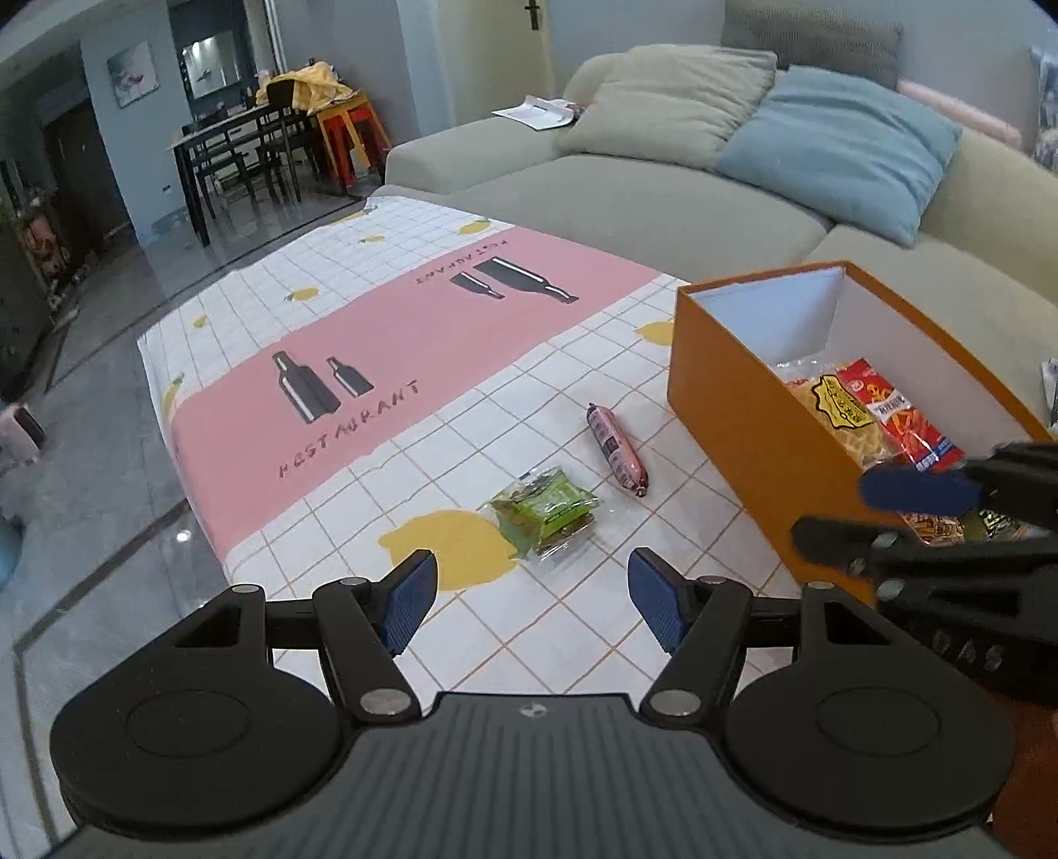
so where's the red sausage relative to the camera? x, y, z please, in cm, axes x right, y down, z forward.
(6.7, 0.6, 37.2)
